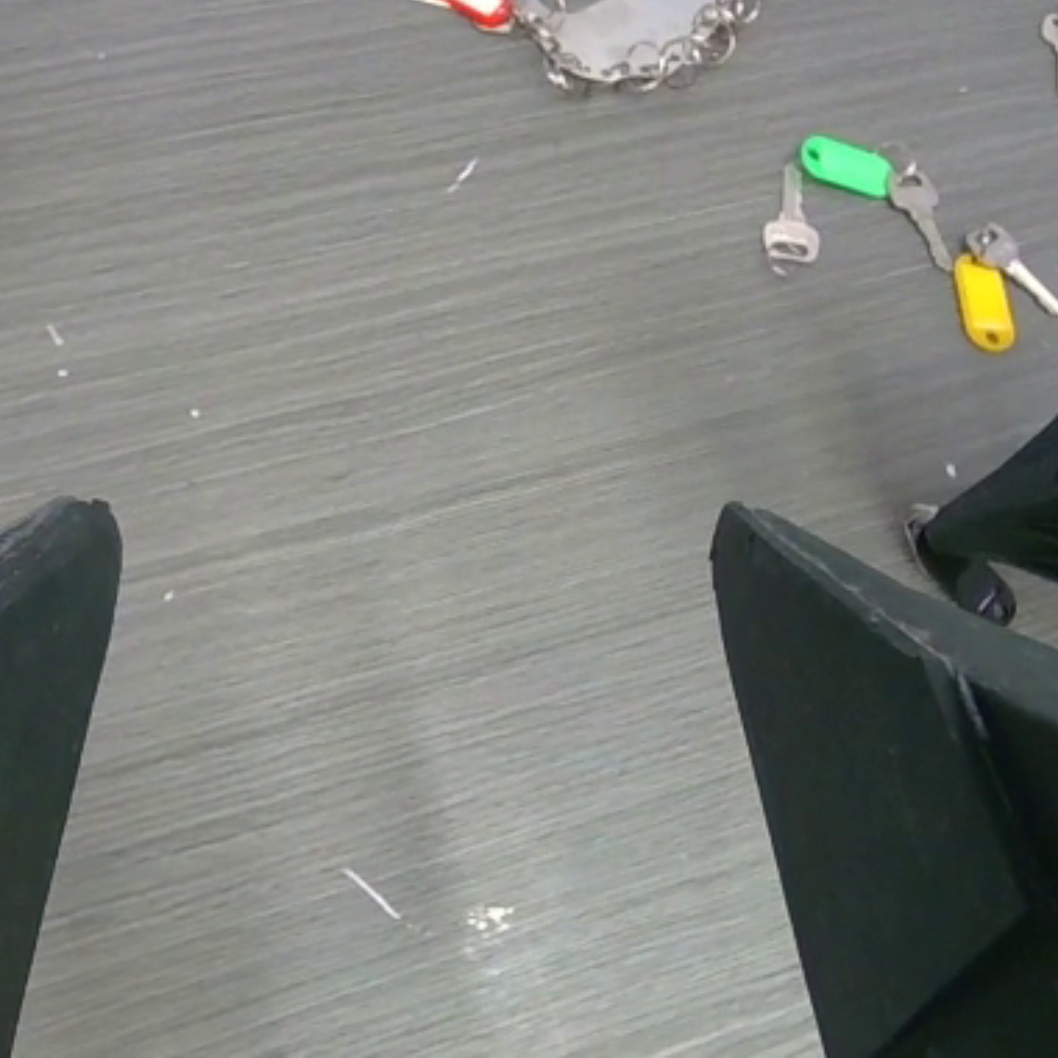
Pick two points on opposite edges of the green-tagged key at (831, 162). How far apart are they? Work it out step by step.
Physical size ≈ 4.3 cm
Edge pixels: (799, 153), (890, 179)
Size in pixels = √((890 − 799)² + (179 − 153)²) = 95 px
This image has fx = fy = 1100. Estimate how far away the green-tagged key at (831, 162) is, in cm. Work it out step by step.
Distance from the camera = focal length × physical size / size in pixels = 1100 × 4.3 / 95 = 49.8 cm
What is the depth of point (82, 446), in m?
0.42
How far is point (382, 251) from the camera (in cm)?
46.5
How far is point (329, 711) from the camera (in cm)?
38.4
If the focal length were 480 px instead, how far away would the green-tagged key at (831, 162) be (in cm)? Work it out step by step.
Distance from the camera = focal length × physical size / size in pixels = 480 × 4.3 / 95 = 21.7 cm
